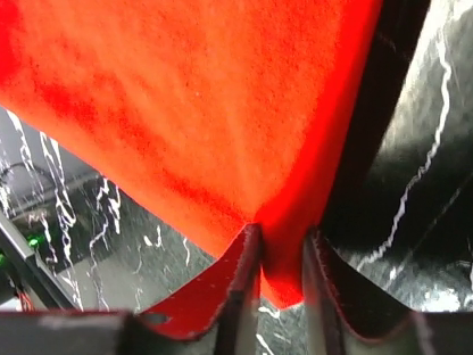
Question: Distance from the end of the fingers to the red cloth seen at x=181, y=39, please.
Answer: 7.0 cm.

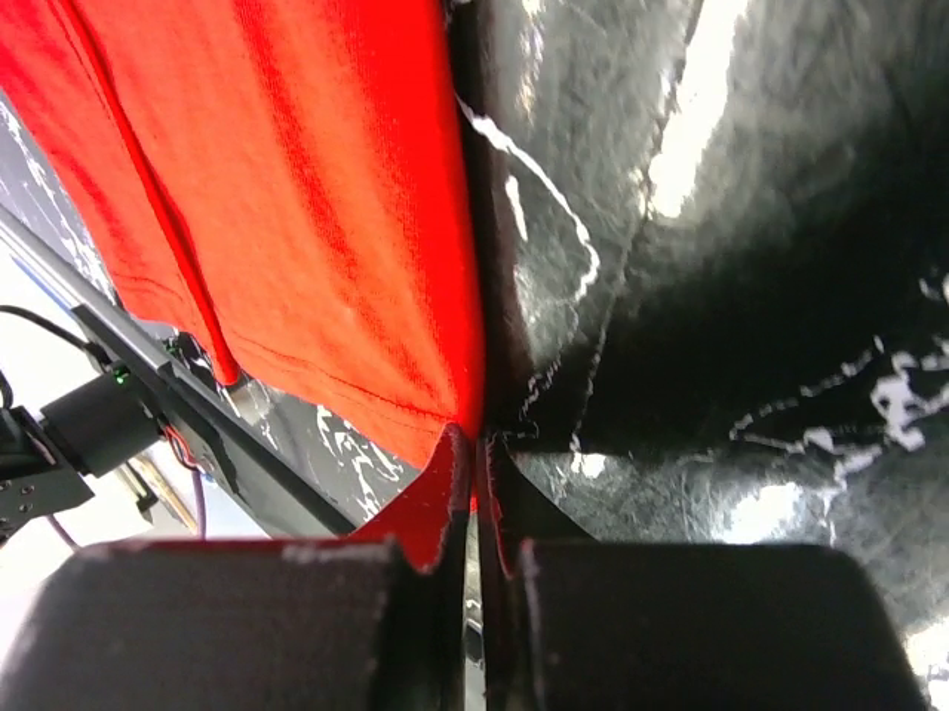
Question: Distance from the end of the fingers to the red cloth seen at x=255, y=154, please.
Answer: 8.8 cm.

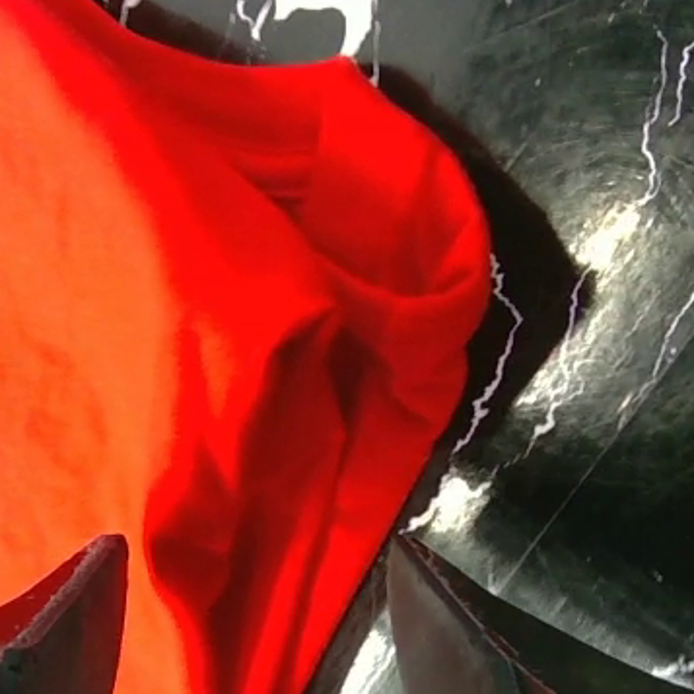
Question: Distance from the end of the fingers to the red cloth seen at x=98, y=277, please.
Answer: 7.1 cm.

